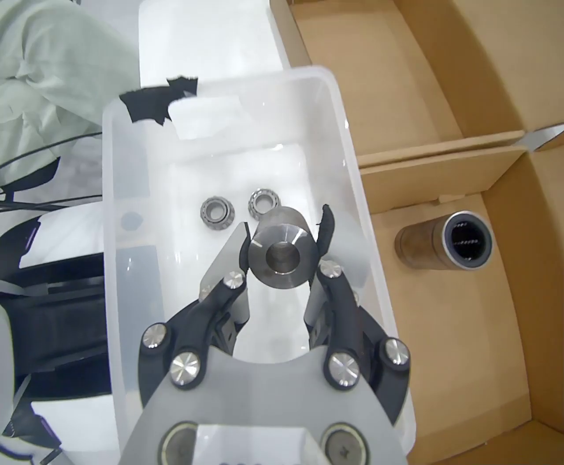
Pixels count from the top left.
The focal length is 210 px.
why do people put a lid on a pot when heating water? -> The lid traps heat and steam, so the water boils sooner.
Find the real distance, not the image one, between the steel cylinder at (282, 257) and the spot at pixel (113, 114). (Unit: mm) Roughly is fine. -> The straight-line distance between the steel cylinder at (282, 257) and the spot at pixel (113, 114) is 185mm.
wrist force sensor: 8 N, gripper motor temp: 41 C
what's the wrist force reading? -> The wrist force sensor reads 8 N.
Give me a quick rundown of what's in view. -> A two-fingered gripper is holding a metal cylinder with a hole in its end over a whitish bin, with two small ring-shaped metal parts in the bin. To the right are open brown boxes, one with another metal cylinder lying in it. Some pale green fabric and dark cables show on the left.
Compare the spot at pixel (113, 114) with the spot at pixel (254, 209): which one is closer to the camera? -> Of the spot at pixel (113, 114) and the spot at pixel (254, 209), the one in front from the camera's view is the spot at pixel (113, 114).
Work out whether the steel cylinder at (282, 257) or the spot at pixel (76, 437) is the more distant one. -> Comparing how far the steel cylinder at (282, 257) and the spot at pixel (76, 437) are from the camera, the farther is the spot at pixel (76, 437).
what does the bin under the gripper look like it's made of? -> It looks like translucent white plastic.
